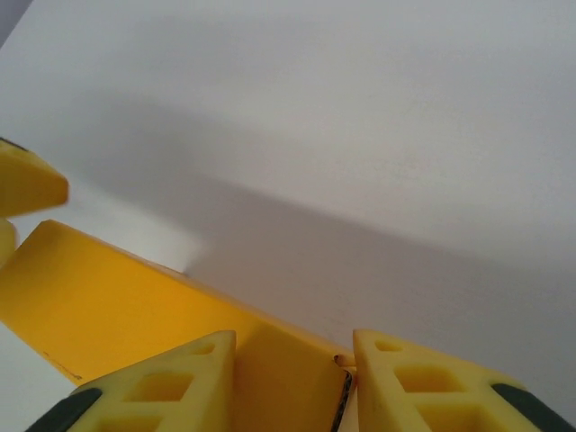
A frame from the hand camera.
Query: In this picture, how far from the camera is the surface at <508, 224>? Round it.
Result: 0.17 meters
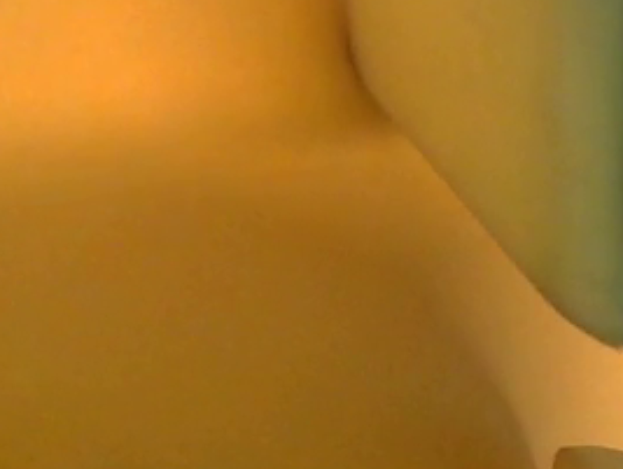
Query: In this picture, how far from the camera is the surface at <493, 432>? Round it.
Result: 0.10 meters
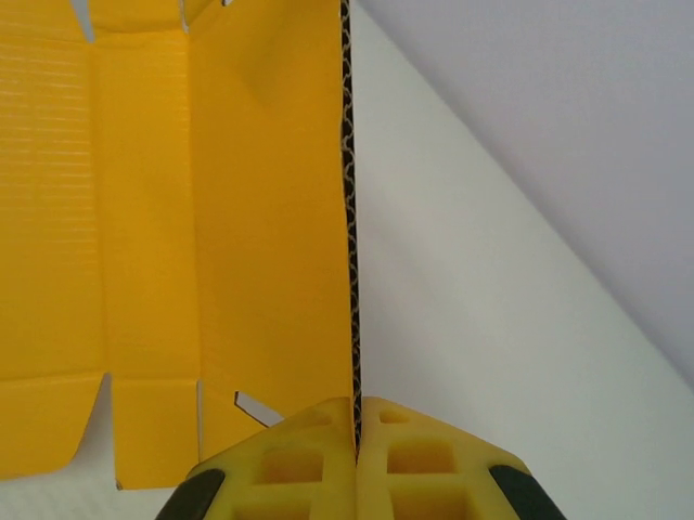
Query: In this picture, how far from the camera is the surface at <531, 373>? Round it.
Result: 0.35 meters
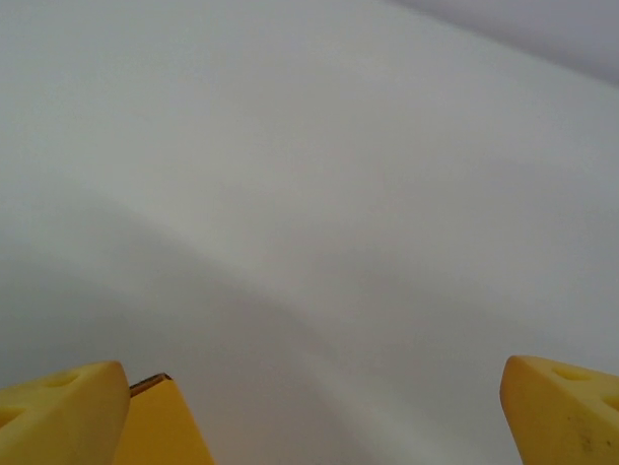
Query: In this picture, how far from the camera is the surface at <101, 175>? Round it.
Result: 0.29 meters
